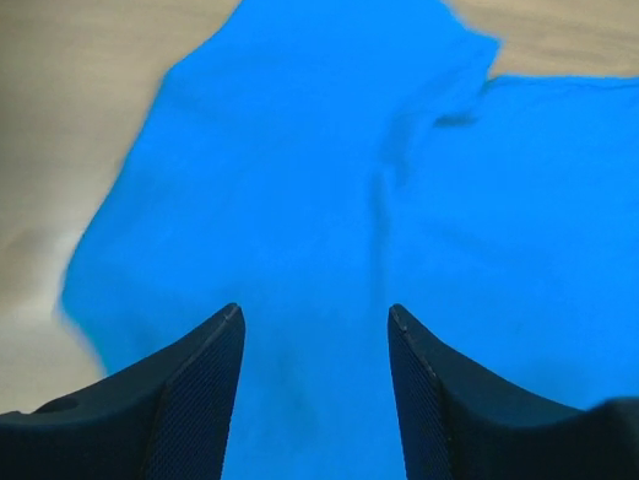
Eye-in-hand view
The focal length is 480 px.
The depth gap between the spot at <200, 332> and the farther spot at <602, 172> is 275 millimeters.
distance from the spot at <602, 172> to the spot at <410, 95> is roughly 182 millimeters
The segment joining the spot at <523, 236> and the spot at <602, 473> has a length of 357 millimeters.
Relative to the camera, the spot at <602, 473> sits at a depth of 34 millimeters.
